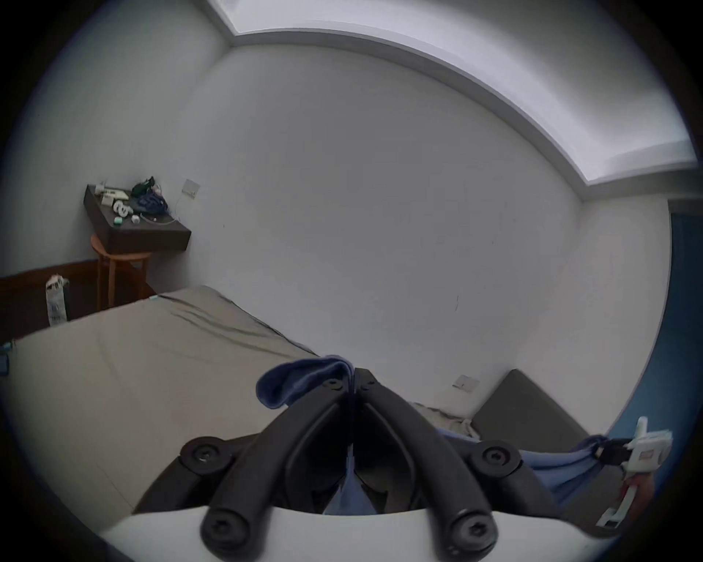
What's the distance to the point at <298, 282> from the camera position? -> It's roughly 107.2 centimetres from the lens.
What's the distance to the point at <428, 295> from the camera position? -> It's roughly 102.4 centimetres from the lens.
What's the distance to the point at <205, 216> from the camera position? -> It's roughly 106.5 centimetres from the lens.
